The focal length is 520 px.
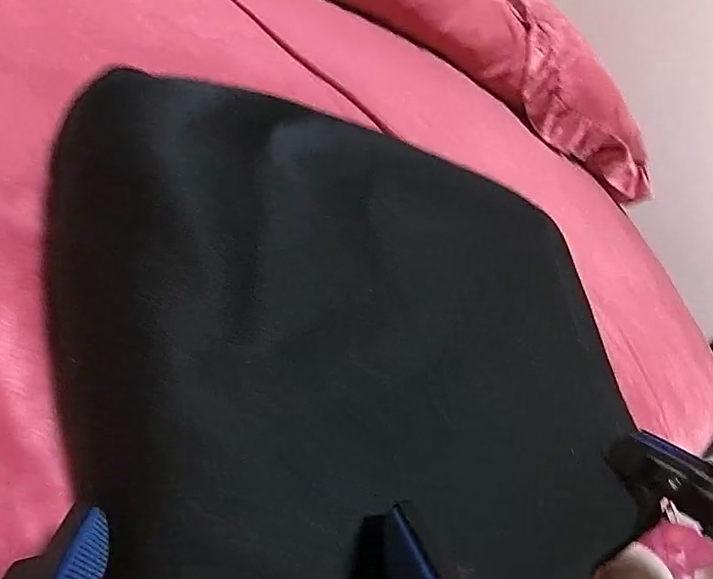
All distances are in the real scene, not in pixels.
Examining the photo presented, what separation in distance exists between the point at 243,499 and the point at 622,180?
1.296 m

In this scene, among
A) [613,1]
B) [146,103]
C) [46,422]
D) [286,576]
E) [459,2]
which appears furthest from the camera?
[613,1]

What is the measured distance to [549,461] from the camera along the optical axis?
0.198 metres

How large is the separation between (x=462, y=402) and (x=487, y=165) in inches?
17.21

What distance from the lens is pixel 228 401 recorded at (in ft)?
0.418

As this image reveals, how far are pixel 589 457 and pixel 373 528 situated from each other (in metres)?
0.141

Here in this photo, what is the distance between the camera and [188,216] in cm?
15.0

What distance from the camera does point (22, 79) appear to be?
0.217 metres

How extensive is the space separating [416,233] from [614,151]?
1072 mm

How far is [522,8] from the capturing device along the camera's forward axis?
0.900 meters

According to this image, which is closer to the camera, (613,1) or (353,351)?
(353,351)

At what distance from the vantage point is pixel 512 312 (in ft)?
0.769

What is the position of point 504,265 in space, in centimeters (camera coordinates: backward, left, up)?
(-25.0, -7.3, 1.3)

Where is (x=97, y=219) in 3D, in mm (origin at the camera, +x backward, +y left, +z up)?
(-150, 81, 25)

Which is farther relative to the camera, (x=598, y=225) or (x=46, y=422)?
(x=598, y=225)

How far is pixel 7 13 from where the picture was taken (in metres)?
0.247

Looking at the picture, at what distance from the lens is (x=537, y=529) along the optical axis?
0.174 m

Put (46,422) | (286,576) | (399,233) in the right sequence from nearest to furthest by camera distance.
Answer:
1. (286,576)
2. (46,422)
3. (399,233)

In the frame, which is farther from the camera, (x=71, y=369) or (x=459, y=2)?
(x=459, y=2)

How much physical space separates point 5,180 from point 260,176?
0.362ft

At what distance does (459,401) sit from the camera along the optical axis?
0.181 meters

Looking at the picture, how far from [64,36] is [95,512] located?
296 mm

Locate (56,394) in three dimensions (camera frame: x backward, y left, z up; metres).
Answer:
(-0.142, 0.094, -0.032)
